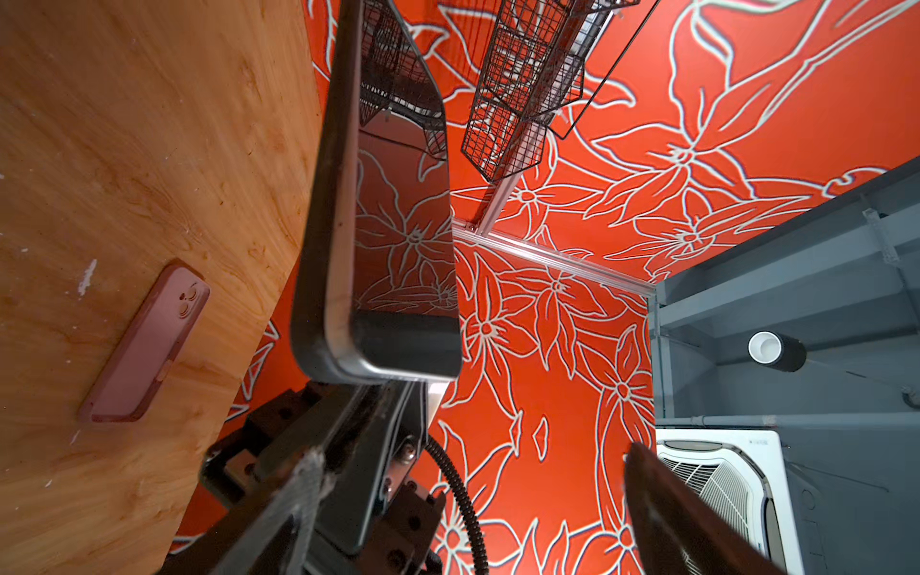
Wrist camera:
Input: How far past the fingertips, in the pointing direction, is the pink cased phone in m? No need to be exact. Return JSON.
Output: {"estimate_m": 0.21}
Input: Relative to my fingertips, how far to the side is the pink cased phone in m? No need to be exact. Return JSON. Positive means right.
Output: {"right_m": -0.32}
